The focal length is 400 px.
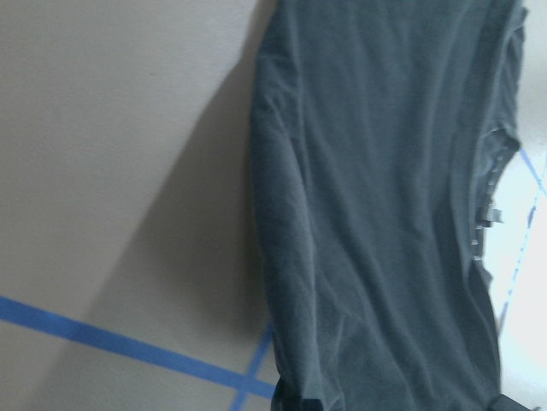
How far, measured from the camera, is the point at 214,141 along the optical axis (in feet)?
0.85

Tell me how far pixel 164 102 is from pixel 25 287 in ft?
0.42

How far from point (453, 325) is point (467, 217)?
108 millimetres

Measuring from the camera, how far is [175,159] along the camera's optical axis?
246mm

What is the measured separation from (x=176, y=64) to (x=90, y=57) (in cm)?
5.0

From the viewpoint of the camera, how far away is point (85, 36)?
0.22 m

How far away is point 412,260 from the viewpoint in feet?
1.15

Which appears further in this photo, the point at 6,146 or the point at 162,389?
the point at 162,389

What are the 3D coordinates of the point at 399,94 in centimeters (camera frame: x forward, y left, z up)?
(33.5, -10.6, 9.5)

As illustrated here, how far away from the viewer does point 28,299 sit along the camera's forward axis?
20.2 cm

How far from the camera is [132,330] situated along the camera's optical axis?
234 millimetres

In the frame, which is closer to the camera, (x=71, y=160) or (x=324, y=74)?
(x=71, y=160)

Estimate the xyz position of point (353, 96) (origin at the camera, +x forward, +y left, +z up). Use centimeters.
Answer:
(30.3, -6.1, 8.5)

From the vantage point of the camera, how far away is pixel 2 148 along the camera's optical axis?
195 mm

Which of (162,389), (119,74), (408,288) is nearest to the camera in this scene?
(119,74)

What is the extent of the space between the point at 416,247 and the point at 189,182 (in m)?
0.21

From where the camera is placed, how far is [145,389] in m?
0.24

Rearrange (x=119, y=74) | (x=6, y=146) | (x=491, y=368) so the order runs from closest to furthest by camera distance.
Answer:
(x=6, y=146)
(x=119, y=74)
(x=491, y=368)

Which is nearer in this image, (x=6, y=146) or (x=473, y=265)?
(x=6, y=146)

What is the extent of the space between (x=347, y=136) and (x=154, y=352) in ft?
0.66

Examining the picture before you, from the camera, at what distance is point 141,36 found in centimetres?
23.4

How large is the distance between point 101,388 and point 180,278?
74 mm

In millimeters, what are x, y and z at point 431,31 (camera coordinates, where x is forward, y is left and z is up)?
(354, -140, 157)
